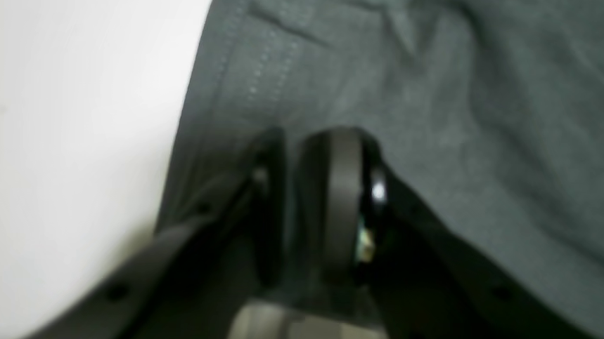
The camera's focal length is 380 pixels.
What's the camera's distance to pixel (x=381, y=254) (millimetres)? Digits only.
93
What's the camera's distance to pixel (x=93, y=168) (millimetres)? Digits only.
110
Is the camera more than 200 millimeters away from pixel (x=13, y=22)?
No.
Guess how far pixel (x=589, y=146) is from the lens. I need it in millimetres. Digits only.
124
How far is pixel (x=14, y=299) from me, looking through this camera (millimetres)? Digits only.
111
Tell me how far it is between pixel (x=589, y=146) and pixel (x=93, y=168). I need it in millimetres. Digits only.
156
At what distance from the camera does pixel (x=19, y=274) appear (millimetres)? Digits only.
110
Estimate depth: pixel (x=71, y=285). I need it in millimetres. Digits only.
111
